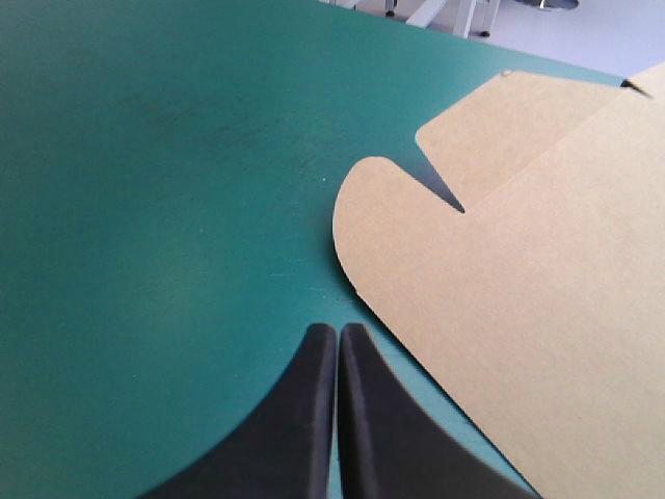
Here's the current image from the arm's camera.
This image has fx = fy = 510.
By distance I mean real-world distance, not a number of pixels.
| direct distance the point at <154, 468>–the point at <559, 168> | 32.8cm. |
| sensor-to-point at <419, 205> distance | 38.8cm. |
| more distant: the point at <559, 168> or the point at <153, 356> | The point at <559, 168>. |
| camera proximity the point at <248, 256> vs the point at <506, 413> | The point at <506, 413>. |
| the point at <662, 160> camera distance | 36.9cm. |
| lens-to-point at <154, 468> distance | 26.3cm. |
